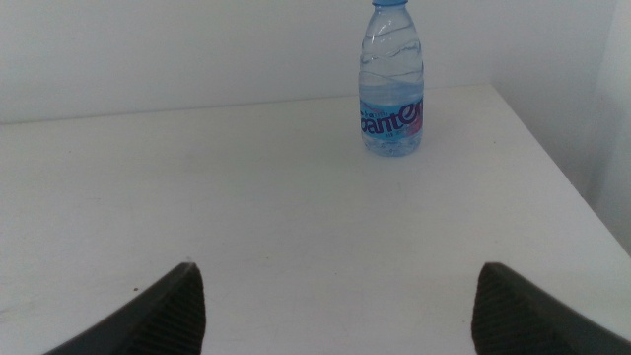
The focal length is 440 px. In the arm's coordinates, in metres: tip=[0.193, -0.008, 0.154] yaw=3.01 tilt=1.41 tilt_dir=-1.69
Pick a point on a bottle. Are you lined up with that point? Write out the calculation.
Bottle: pixel (390, 63)
Spot straight below the gripper: below the image
Gap right in the image: about 0.061 m
Gap up in the image: about 0.332 m
Image right, in the arm's axes = (cos(yaw), sin(yaw)) = (cos(3.01), sin(3.01)) = (-0.991, 0.131)
Image up, in the arm's axes = (-sin(yaw), cos(yaw)) = (-0.131, -0.991)
Move = gap right * image right + gap up * image up = 0.061 * (-0.991, 0.131) + 0.332 * (-0.131, -0.991) = (-0.104, -0.321) m
New position = tip + move = (0.193, -0.008) + (-0.104, -0.321) = (0.089, -0.329) m
Length of the move = sqrt((-0.104)^2 + (-0.321)^2) = 0.337 m
Lined up (within 0.02 m)? 0.337 >= 0.02, so no
